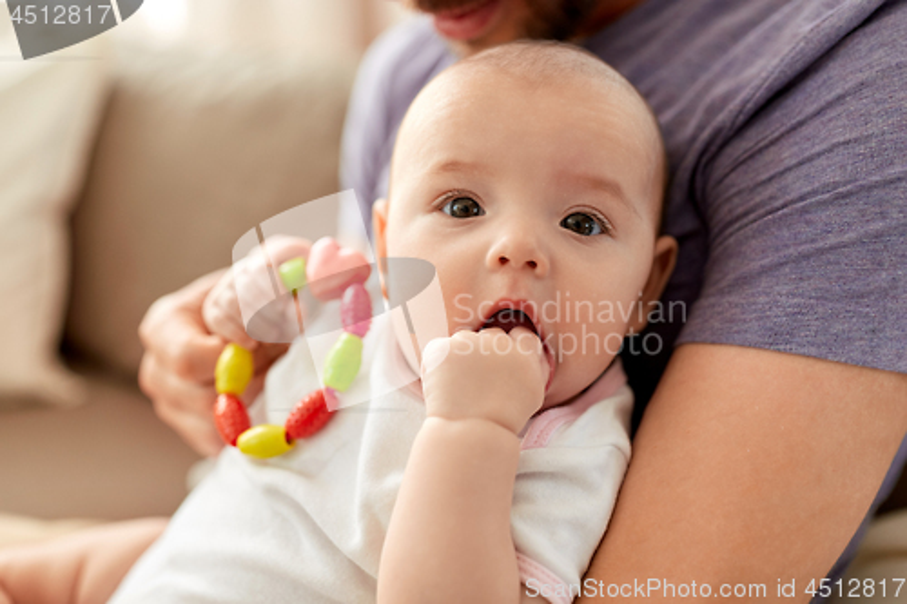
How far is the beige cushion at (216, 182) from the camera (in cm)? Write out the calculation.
Opposite edges: (133, 51), (133, 373)
Physical span ~ 20.1 cm
Span in pixels = 373 - 51 = 322 px
Focal length ~ 1230 px
Distance from the camera = focal length * physical span / span in pixels = 1230 * 20.1 / 322 = 76.8 cm
